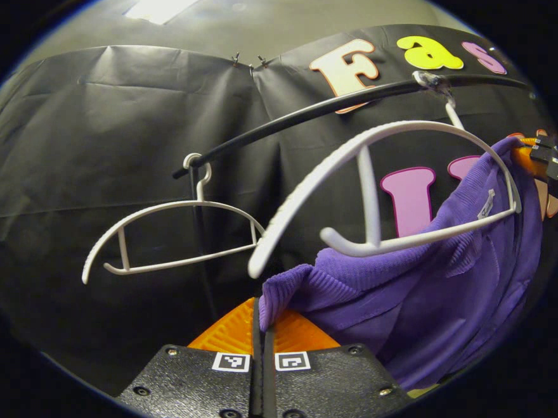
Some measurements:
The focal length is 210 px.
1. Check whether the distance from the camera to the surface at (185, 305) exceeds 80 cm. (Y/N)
N.
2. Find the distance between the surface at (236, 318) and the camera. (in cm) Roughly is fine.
Around 10 cm.
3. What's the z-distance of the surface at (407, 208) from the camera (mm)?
Around 443 mm.
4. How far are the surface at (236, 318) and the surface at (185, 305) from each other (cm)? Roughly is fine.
Around 34 cm.
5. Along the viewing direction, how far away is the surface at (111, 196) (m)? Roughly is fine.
Around 0.29 m.
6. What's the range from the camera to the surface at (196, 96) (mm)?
Around 477 mm.
